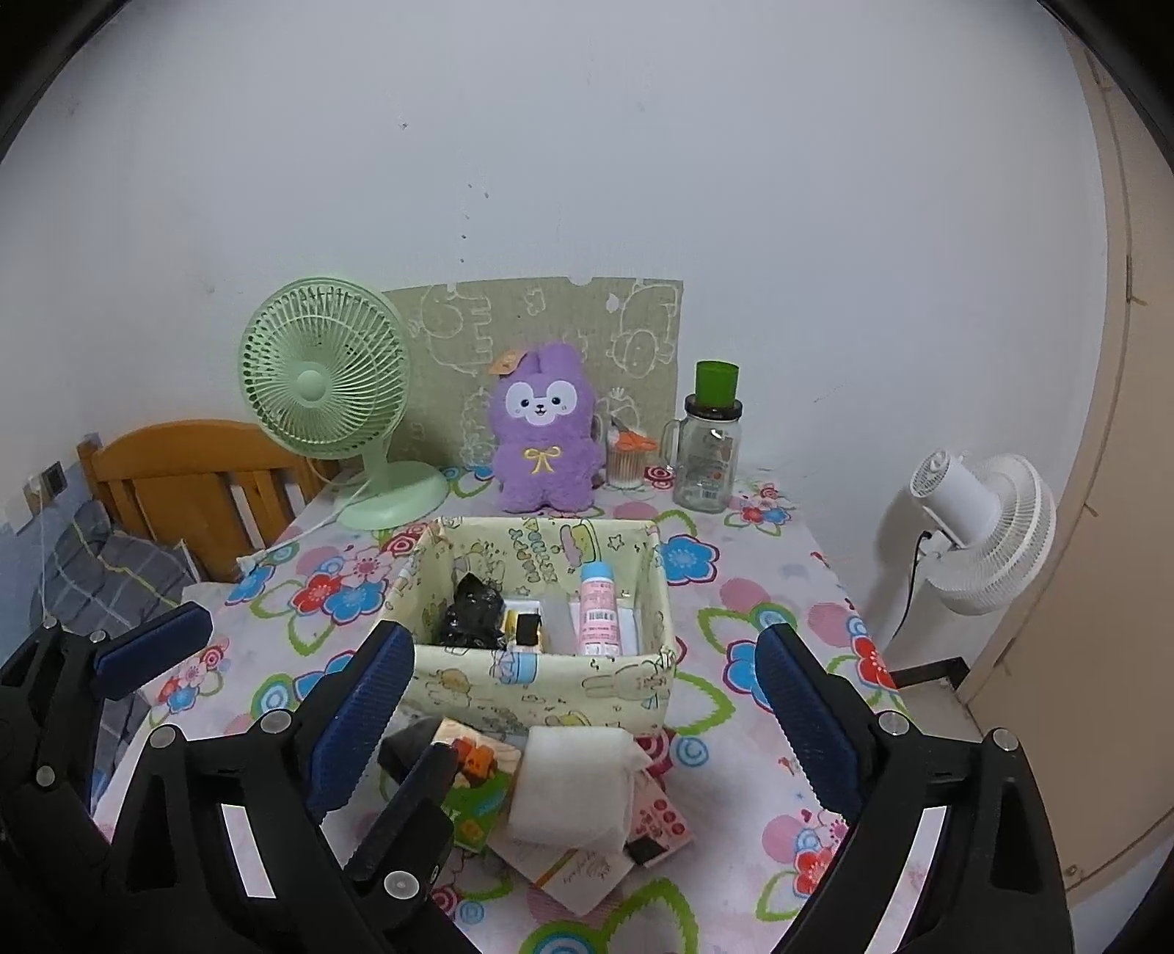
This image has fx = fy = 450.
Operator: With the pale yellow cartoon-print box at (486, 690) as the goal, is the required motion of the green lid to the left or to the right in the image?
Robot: left
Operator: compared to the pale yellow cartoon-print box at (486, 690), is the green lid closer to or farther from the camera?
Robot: farther
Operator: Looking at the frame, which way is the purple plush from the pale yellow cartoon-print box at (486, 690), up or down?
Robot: up
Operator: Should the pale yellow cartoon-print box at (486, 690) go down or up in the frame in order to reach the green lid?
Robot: up
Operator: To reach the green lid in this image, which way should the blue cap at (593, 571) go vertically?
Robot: up
